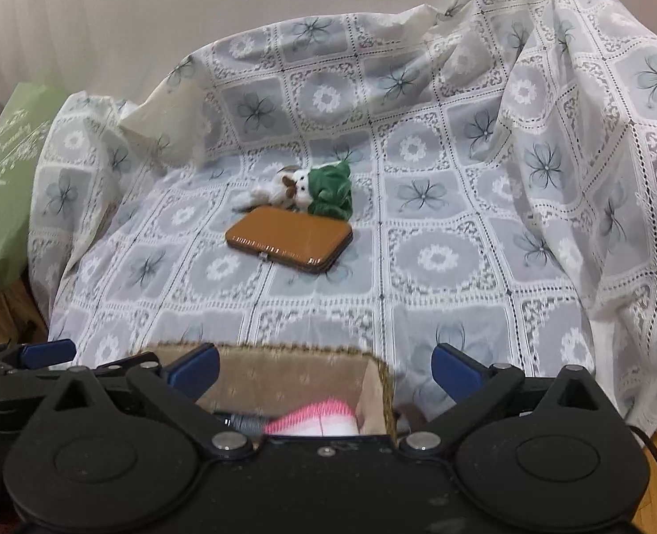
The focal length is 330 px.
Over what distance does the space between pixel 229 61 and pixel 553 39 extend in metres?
0.52

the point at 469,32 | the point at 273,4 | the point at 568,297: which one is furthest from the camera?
the point at 273,4

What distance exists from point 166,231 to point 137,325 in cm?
18.9

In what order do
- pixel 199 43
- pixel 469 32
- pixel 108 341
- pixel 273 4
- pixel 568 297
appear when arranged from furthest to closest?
pixel 199 43 > pixel 273 4 > pixel 469 32 > pixel 108 341 > pixel 568 297

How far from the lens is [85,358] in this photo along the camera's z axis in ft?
1.00

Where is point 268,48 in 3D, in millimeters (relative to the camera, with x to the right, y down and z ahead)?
(-98, -354, 448)

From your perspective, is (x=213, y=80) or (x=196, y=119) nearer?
(x=213, y=80)

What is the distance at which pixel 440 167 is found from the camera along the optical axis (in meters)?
0.48

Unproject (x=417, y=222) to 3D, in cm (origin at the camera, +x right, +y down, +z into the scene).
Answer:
(10.9, -5.4, 39.1)

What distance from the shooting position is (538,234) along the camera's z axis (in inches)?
13.06

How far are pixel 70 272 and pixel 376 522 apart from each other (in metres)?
0.57

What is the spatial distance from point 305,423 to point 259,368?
0.211 feet

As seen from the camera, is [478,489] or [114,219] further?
[114,219]

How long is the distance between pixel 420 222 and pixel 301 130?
0.884ft

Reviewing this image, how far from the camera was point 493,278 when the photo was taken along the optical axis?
11.53 inches

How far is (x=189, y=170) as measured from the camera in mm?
605

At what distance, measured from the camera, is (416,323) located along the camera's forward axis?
0.27 metres

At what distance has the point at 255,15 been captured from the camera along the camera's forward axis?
1.429ft

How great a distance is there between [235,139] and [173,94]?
0.488ft

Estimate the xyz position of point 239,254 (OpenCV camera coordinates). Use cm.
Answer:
(-10.7, -1.6, 39.3)

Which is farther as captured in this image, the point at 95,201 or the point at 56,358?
the point at 95,201

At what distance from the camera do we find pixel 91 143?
46.1 centimetres

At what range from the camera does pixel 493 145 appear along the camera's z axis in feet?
1.37
